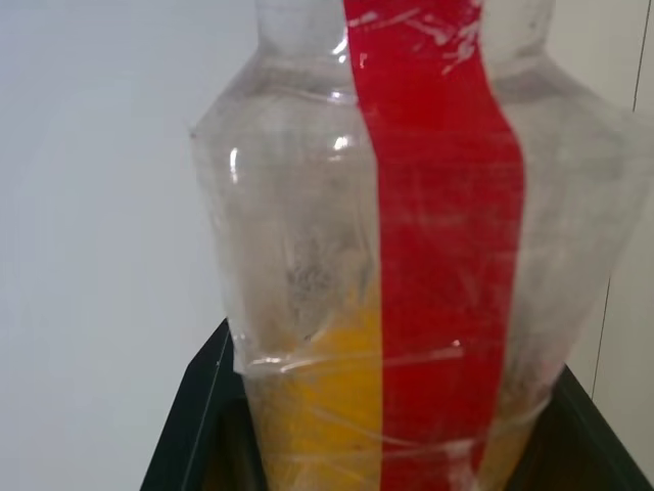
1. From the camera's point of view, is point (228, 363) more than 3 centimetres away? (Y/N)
Y.
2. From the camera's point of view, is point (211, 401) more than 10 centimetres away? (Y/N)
N.
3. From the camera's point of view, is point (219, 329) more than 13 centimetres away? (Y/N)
N.
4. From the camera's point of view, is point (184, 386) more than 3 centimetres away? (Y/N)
Y.
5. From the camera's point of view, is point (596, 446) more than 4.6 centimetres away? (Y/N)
Y.
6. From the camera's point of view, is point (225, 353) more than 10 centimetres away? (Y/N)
N.
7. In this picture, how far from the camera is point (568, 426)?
6.5 centimetres.
